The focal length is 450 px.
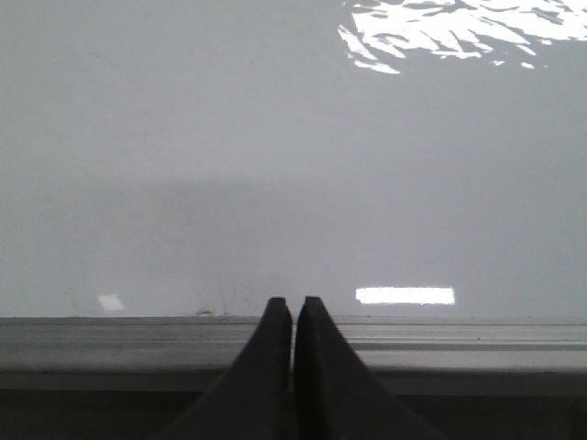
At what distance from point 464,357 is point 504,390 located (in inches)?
0.69

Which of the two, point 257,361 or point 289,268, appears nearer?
point 257,361

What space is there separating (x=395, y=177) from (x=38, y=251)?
147 mm

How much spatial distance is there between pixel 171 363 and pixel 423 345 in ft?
0.30

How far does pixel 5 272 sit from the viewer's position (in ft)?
0.61

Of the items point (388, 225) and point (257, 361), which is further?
point (388, 225)

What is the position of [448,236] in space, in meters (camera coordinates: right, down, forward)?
(0.059, 0.013, 0.174)

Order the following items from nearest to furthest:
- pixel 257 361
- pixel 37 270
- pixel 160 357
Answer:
pixel 257 361 → pixel 160 357 → pixel 37 270

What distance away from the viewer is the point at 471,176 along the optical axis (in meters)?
0.17

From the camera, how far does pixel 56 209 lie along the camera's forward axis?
0.616ft

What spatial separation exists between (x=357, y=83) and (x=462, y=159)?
0.05 metres

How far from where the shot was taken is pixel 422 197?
176 millimetres

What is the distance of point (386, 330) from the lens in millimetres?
171

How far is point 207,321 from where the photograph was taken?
17.6 centimetres

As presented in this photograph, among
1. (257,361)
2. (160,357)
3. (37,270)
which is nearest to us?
(257,361)

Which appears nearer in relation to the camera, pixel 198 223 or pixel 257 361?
pixel 257 361

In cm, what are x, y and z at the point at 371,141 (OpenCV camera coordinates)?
(3.1, -2.4, 18.0)

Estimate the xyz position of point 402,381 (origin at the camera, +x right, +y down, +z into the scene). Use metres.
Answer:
(0.038, 0.064, 0.162)

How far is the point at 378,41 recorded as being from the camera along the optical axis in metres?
0.18

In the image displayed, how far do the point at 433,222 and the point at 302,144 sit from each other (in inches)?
2.35

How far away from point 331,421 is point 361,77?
5.71 inches

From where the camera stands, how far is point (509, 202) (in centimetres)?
17.3

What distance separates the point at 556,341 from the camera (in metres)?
0.16
